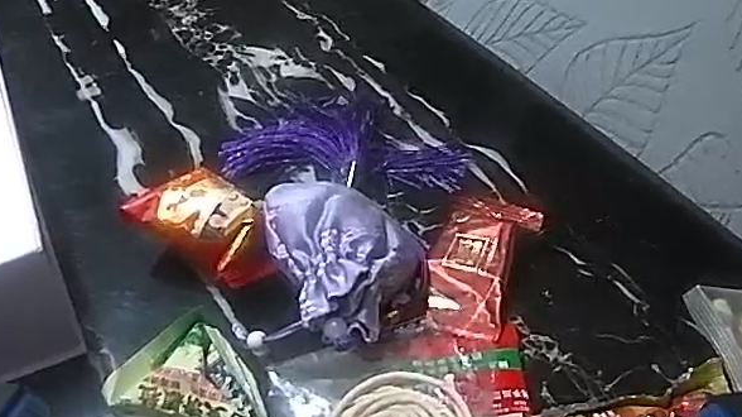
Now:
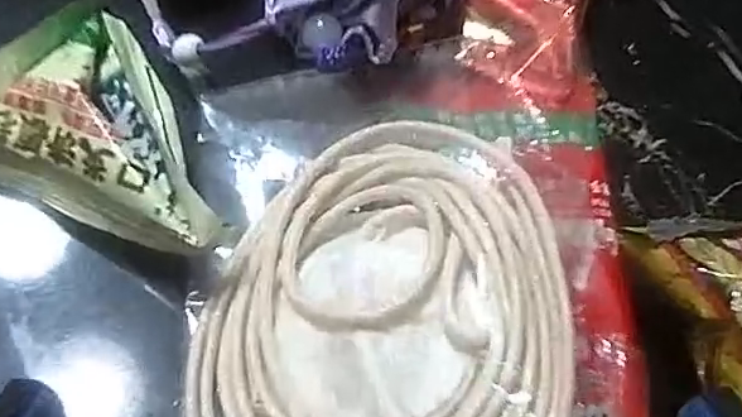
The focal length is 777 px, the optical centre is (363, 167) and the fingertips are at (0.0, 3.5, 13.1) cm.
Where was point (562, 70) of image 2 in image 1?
[493, 321]
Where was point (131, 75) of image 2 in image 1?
[226, 360]
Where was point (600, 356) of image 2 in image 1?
out of view
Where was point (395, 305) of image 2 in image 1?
out of view
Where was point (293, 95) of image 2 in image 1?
[323, 363]
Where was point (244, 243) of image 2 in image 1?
out of view
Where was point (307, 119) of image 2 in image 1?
[333, 376]
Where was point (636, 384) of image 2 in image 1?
out of view
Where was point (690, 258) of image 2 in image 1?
out of view
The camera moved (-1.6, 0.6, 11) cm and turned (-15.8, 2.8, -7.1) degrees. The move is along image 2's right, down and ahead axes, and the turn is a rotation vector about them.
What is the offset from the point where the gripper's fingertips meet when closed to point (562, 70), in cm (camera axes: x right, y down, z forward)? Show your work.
Match in image 1: (493, 321)
Lens distortion: small
With the camera's turn undone = (493, 321) rotated by (15.8, -2.8, 7.1) degrees = (446, 117)
Shift in x = 446 - 562 = -116 px
Pixels from centre = 446 - 363 = 83 px
Depth = (focal length · move right - pixels from centre · move ahead) / shift = (777 · (-1.6) - 83 · 11) / (-116) = (-1243.2 - 913) / (-116) = -2156.2 / (-116) = 18.6 cm
Right of the camera ≈ 4.9 cm
Down from the camera ≈ -2.4 cm
From the fingertips = (right, down, depth) - fingertips = (4.9, -2.4, 18.6) - (0.0, 3.5, 13.1) = (4.9, -5.9, 5.5) cm
Between the fingers? no
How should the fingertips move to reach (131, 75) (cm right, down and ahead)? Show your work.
Match in image 1: (226, 360)
Lens distortion: small
With the camera's turn undone = (226, 360) rotated by (15.8, -2.8, 7.1) degrees = (181, 123)
Shift in x = 181 - 131 = 50 px
Pixels from centre = 181 - 363 = -182 px
Depth = (focal length · move right - pixels from centre · move ahead) / shift = (777 · (-1.6) - (-182) · 11) / 50 = (-1243.2 - (-2002)) / 50 = 758.8 / 50 = 15.2 cm
Right of the camera ≈ -4.7 cm
Down from the camera ≈ -1.9 cm
From the fingertips = (right, down, depth) - fingertips = (-4.7, -1.9, 15.2) - (0.0, 3.5, 13.1) = (-4.7, -5.4, 2.1) cm
Between the fingers? no
